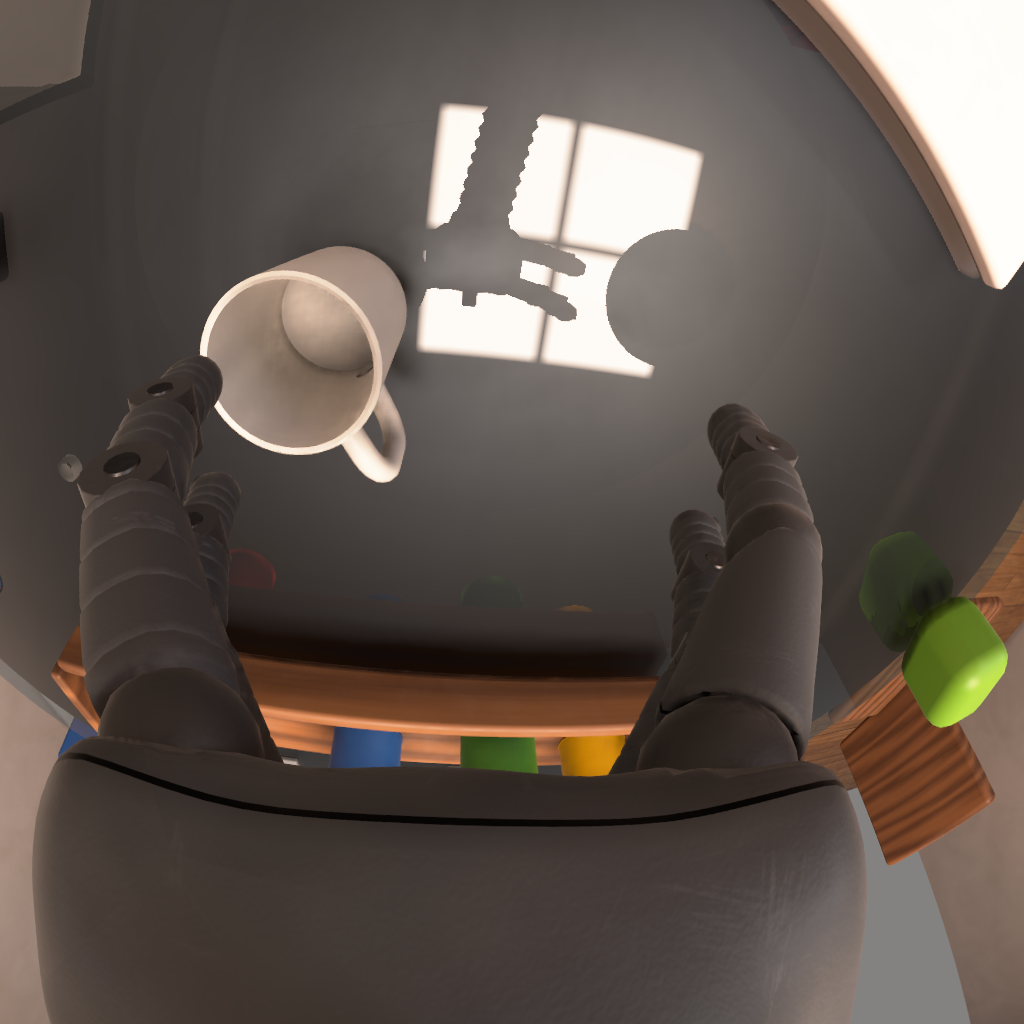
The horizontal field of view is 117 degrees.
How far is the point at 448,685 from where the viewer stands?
14.95 inches

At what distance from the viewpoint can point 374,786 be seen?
0.113ft

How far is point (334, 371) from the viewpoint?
242mm

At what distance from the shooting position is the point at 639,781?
4.0cm

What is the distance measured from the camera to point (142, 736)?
0.113ft

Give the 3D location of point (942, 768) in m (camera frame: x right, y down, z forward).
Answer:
(1.151, 0.686, 0.869)

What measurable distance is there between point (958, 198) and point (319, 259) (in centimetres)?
34.9

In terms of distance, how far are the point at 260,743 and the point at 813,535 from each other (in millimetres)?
89

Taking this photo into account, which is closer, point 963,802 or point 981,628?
point 981,628

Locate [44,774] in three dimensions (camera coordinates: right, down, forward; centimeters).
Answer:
(-245.2, 137.7, 155.8)

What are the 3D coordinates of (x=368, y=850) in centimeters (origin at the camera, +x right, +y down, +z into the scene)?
(-0.9, 2.2, 2.7)

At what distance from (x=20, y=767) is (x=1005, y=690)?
5820 millimetres

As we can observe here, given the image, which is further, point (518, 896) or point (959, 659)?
point (959, 659)

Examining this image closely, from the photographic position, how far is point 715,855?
0.029m

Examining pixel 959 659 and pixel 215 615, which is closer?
pixel 215 615

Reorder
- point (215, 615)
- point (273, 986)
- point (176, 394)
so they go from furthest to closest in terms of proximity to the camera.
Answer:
point (176, 394)
point (215, 615)
point (273, 986)

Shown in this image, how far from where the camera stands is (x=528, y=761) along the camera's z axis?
37.6 cm

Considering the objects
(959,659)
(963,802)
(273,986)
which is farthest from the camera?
(963,802)

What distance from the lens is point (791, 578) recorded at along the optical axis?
0.065 metres

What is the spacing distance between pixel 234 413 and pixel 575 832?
0.194 m

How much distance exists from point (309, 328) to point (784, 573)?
23.9 centimetres

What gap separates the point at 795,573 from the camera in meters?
0.066

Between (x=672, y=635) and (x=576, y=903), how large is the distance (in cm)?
9.8
